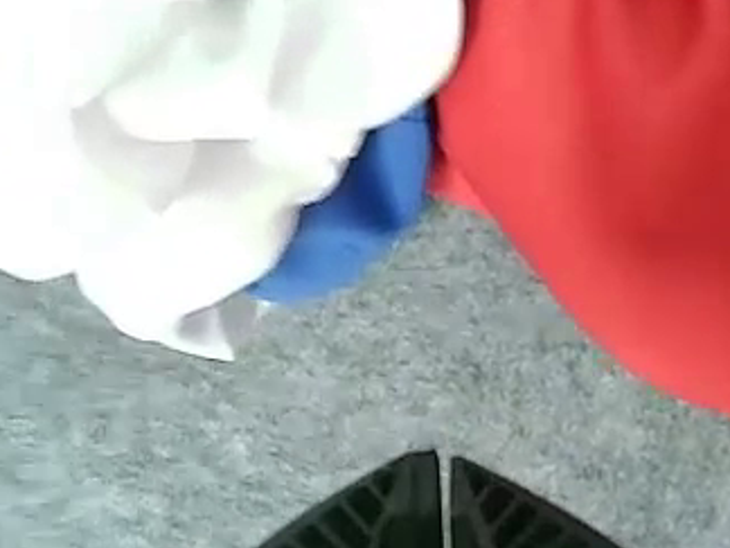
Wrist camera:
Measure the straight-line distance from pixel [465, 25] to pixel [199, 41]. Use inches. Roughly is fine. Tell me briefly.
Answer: Around 2 inches, point to point.
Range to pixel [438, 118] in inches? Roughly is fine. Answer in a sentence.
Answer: I'd estimate 7 inches.
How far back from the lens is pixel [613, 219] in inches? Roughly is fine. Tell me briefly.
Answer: About 6 inches.
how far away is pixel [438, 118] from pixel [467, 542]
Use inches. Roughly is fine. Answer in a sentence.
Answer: It comes to 4 inches.
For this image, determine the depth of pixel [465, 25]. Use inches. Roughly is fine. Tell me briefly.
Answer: About 7 inches from the camera.
